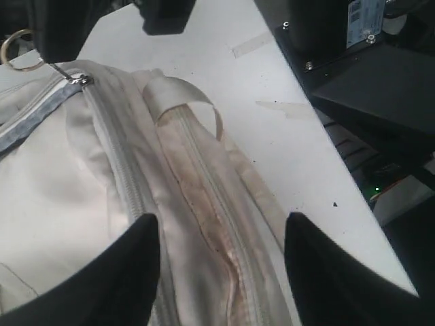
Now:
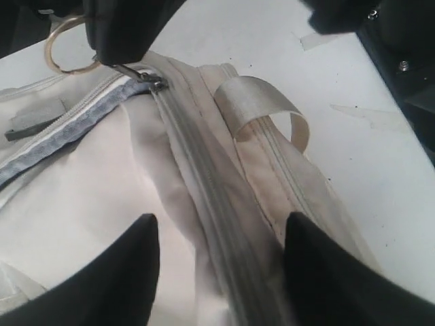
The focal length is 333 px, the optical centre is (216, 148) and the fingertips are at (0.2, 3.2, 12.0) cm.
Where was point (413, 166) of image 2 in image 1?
[318, 144]
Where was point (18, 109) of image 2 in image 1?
out of view
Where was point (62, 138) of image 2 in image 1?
[15, 134]
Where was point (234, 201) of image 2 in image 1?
[139, 159]
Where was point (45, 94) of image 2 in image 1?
[4, 102]
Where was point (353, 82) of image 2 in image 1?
[273, 82]
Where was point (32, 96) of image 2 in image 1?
out of view
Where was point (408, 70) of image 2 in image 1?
[313, 69]
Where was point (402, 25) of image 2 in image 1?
[302, 32]
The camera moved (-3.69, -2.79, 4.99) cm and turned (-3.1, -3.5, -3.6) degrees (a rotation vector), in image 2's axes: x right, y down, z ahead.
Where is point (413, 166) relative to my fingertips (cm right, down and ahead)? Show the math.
In image 1: (318, 144)
Lens distortion: small
Without the rotation = (318, 144) rotated by (3.1, 3.5, 3.6) degrees = (342, 133)
Shift in x = 342 − 413 = -71 px
Pixels from centre = 342 − 216 = 126 px
Depth = (focal length × move right − pixels from centre × move ahead) / shift = (333 × (-3.69) − 126 × 4.99) / (-71) = (-1228.77 − 628.74) / (-71) = -1857.51 / (-71) = 26.2 cm
Right of the camera ≈ 15.3 cm
Down from the camera ≈ 1.4 cm
From the fingertips = (right, down, depth) − fingertips = (15.3, 1.4, 26.2) − (0.2, 3.2, 12.0) = (15.1, -1.8, 14.2) cm
Would the fingertips close on that exact spot? no
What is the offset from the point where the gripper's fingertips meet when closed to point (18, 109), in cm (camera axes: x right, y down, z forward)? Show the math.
In image 1: out of view, so can't triangulate
Depth ≈ 23.4 cm
Right of the camera ≈ -13.7 cm
Down from the camera ≈ -2.7 cm
From the fingertips = (right, down, depth) − fingertips = (-13.7, -2.7, 23.4) − (0.2, 3.2, 12.0) = (-13.9, -5.9, 11.4) cm
Would the fingertips close on that exact spot? no
